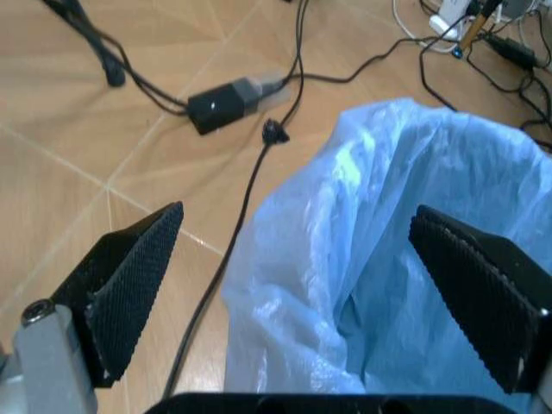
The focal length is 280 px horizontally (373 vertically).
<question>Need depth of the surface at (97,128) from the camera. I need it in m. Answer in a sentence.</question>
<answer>Measured from the camera, the surface at (97,128) is 0.488 metres away.</answer>
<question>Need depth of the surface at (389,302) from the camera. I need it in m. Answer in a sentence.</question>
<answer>Measured from the camera, the surface at (389,302) is 0.276 metres away.</answer>
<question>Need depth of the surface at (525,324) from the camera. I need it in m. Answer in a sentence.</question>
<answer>Measured from the camera, the surface at (525,324) is 0.073 metres away.</answer>
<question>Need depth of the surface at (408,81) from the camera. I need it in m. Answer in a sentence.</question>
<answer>Measured from the camera, the surface at (408,81) is 0.736 metres away.</answer>
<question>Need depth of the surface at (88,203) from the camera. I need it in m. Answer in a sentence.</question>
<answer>Measured from the camera, the surface at (88,203) is 0.419 metres away.</answer>
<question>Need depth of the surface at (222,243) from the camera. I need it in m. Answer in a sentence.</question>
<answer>Measured from the camera, the surface at (222,243) is 0.429 metres away.</answer>
